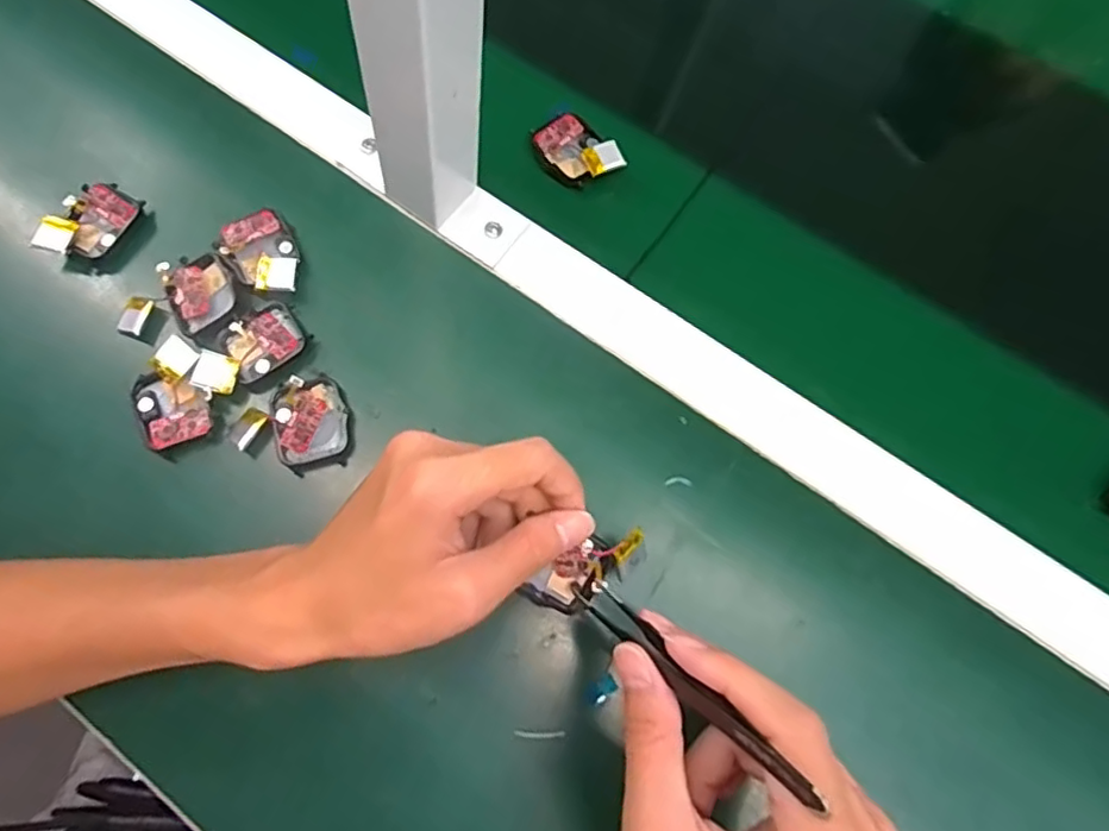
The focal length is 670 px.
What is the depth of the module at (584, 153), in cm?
40.9
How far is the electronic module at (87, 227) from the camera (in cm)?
38.6
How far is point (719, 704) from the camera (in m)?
0.244
